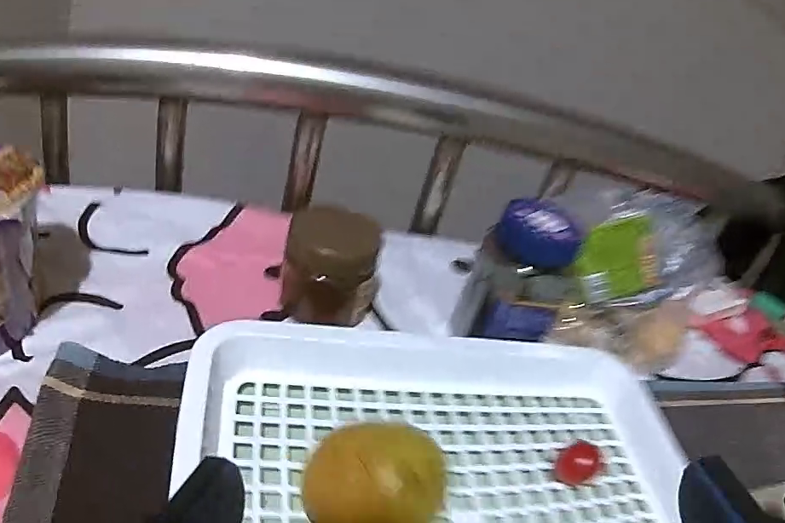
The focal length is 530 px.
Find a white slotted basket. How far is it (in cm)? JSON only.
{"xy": [196, 405], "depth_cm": 25.3}
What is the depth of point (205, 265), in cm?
39.3
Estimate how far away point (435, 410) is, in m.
0.337
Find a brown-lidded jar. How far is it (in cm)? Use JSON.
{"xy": [332, 268], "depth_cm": 34.9}
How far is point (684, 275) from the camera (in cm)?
43.1
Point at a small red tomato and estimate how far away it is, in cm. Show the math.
Location: (577, 462)
Endpoints: (554, 476), (602, 451)
Span in the image = √((602 − 554)² + (476 − 451)²) = 54 px
Real span ≈ 3.4 cm
Depth = focal length × real span ÷ span in the image = 530 × 3.4 ÷ 54 = 33.4 cm
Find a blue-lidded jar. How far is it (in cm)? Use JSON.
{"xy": [524, 268], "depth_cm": 35.5}
